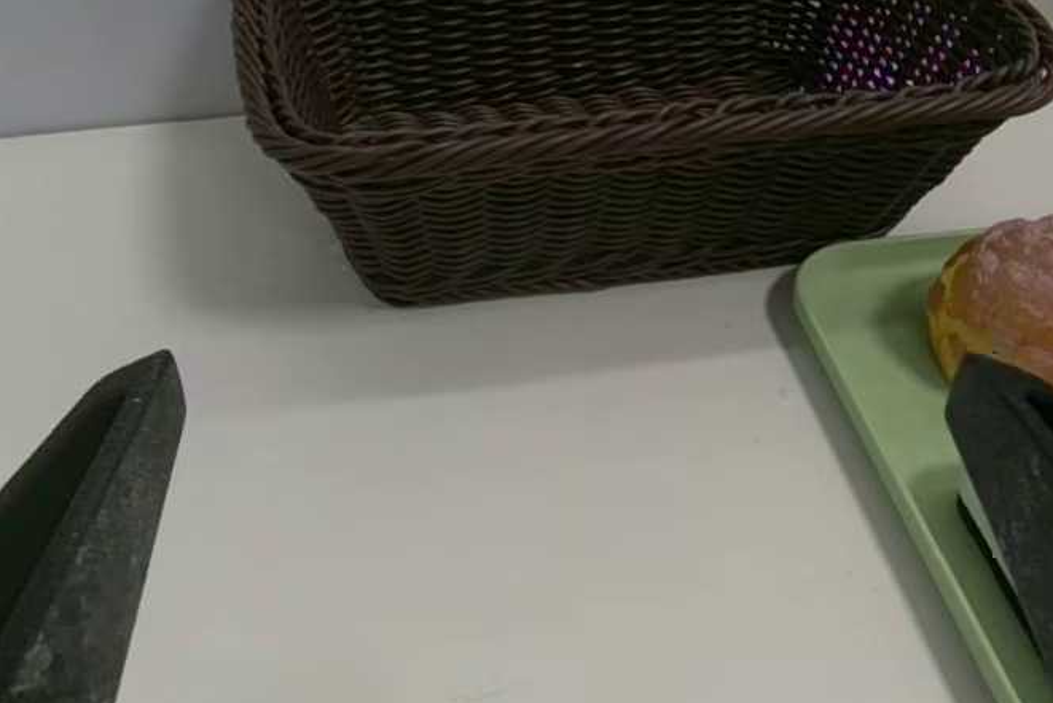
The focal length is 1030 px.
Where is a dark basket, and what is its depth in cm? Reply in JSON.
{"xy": [634, 72], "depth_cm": 51.2}
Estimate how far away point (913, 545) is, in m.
0.341
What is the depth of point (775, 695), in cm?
30.6
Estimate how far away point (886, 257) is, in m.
0.426
